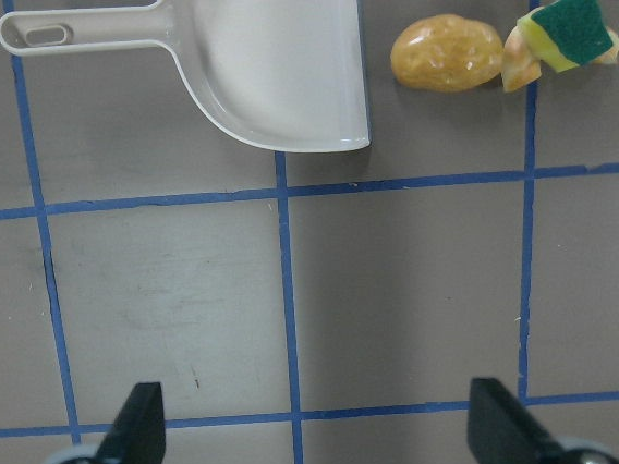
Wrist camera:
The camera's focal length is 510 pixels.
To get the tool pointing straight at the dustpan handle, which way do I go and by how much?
18.9 cm left, then 16.4 cm up.
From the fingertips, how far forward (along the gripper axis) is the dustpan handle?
27.4 cm.
